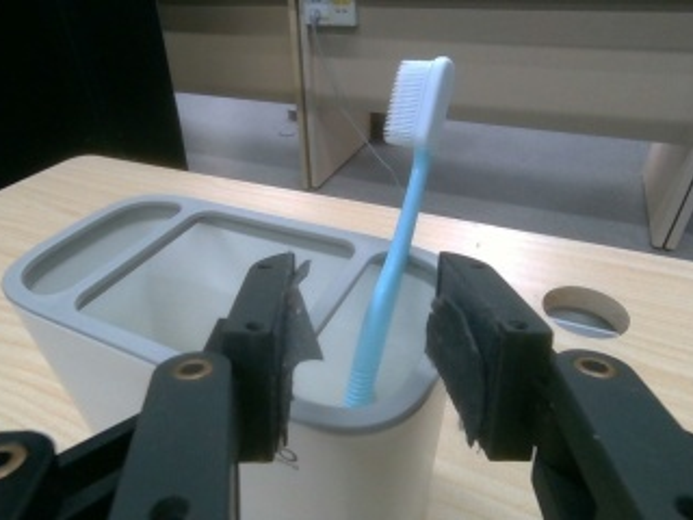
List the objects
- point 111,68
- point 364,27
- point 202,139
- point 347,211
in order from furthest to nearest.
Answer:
point 202,139 > point 364,27 > point 111,68 > point 347,211

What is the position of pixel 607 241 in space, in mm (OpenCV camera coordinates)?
(862, -61, 1594)

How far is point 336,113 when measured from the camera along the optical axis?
6.133 ft

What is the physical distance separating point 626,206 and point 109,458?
2019mm

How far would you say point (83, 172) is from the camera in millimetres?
501

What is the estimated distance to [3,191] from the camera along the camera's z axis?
46.4cm

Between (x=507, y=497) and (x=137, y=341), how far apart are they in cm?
16.8

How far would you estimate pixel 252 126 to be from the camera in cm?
258.6

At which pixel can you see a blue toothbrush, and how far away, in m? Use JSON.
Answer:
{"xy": [403, 232], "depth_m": 0.150}

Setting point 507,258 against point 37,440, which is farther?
point 507,258

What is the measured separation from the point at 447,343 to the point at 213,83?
1902 millimetres

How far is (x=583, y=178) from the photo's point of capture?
6.426 feet

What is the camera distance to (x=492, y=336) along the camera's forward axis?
0.07m

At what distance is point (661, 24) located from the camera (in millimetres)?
1195

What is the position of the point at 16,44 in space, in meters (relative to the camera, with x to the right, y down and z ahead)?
(-0.797, -0.521, 1.090)

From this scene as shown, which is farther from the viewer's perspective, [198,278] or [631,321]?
[631,321]

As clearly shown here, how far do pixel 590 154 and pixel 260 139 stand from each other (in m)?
1.56

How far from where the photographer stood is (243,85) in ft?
5.69
